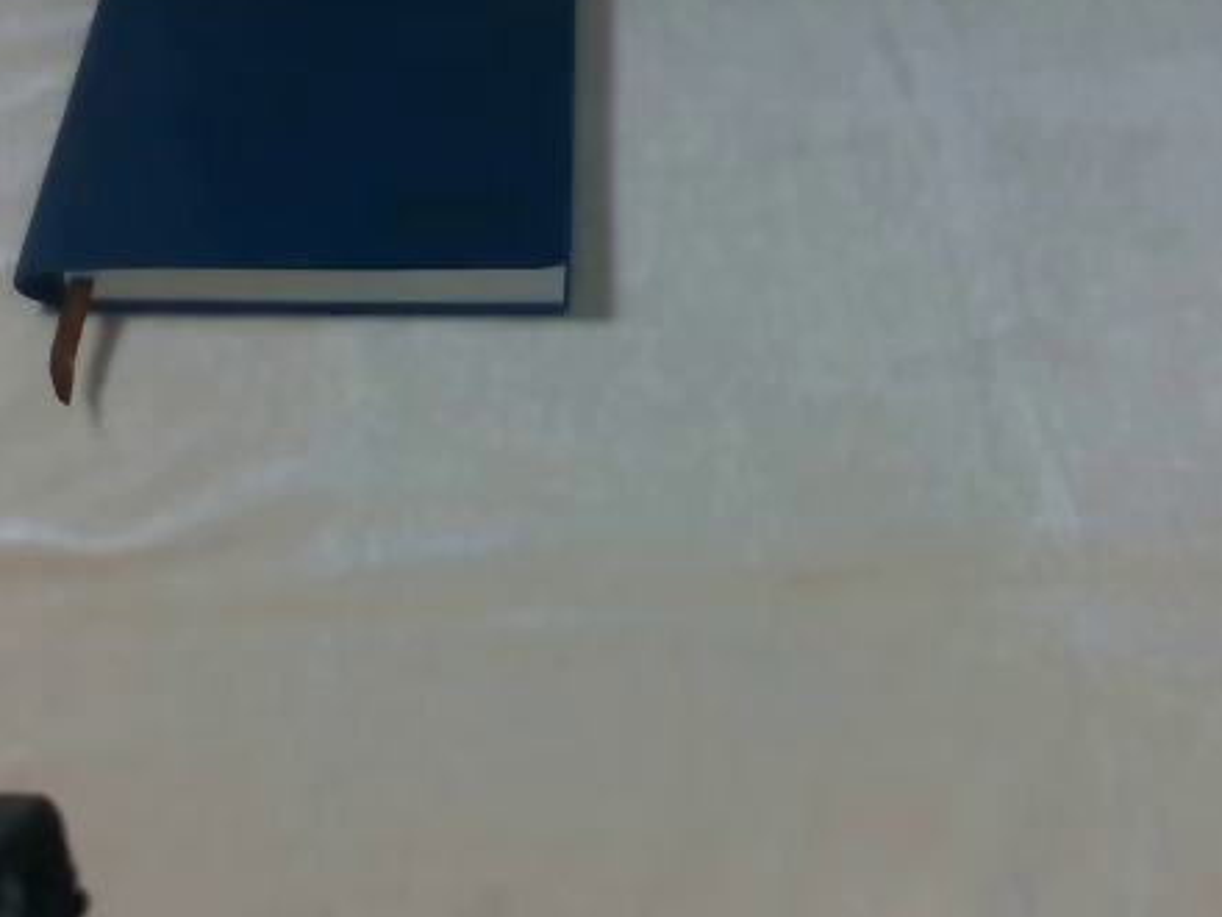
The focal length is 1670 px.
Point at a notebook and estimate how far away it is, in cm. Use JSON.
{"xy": [317, 73], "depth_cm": 52.9}
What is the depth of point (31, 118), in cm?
53.8
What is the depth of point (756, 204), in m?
0.53
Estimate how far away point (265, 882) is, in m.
0.38
